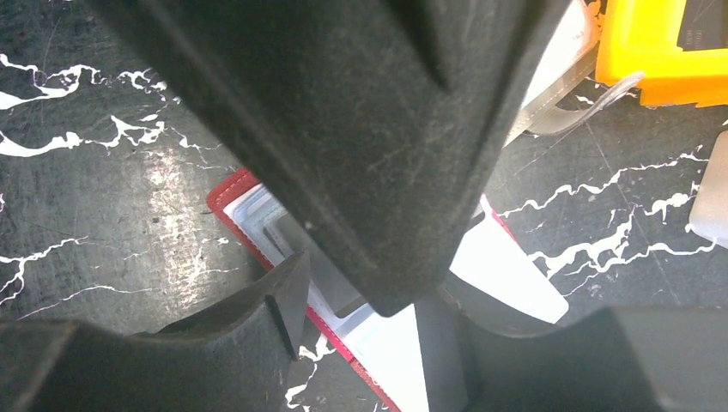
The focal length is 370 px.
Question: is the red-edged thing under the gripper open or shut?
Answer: it looks open, with its white inside showing.

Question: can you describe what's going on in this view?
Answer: a dark gripper reaches down over a black surface with white marble-like veins, covering much of a red-edged item with white and clear parts inside. there's a bright yellow plastic thing in the top right corner with a clear strip near it. a pale, rounded object is partly cut off at the right edge.

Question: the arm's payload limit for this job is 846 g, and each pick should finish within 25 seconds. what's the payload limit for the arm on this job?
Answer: the payload limit is 846 g.

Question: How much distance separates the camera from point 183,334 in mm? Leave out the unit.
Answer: 67

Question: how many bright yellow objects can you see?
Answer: just one

